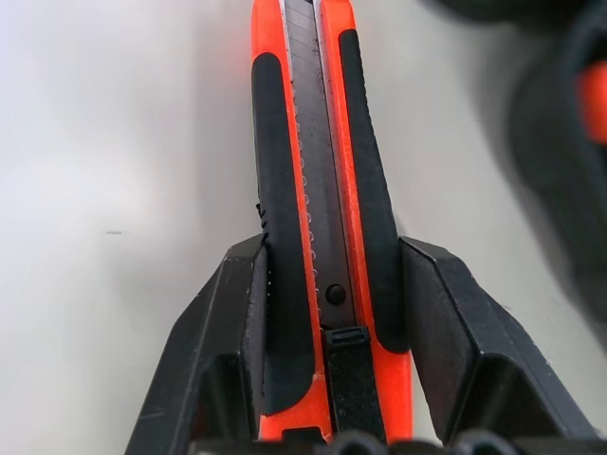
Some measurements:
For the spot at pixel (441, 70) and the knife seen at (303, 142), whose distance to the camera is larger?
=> The more distant is the spot at pixel (441, 70).
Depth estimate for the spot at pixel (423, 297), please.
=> Around 7.5 cm.
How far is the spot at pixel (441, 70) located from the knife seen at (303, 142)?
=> My estimate is 5.3 cm.
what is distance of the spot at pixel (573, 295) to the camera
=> The depth is 10.8 cm.
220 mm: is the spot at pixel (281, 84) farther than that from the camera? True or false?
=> false
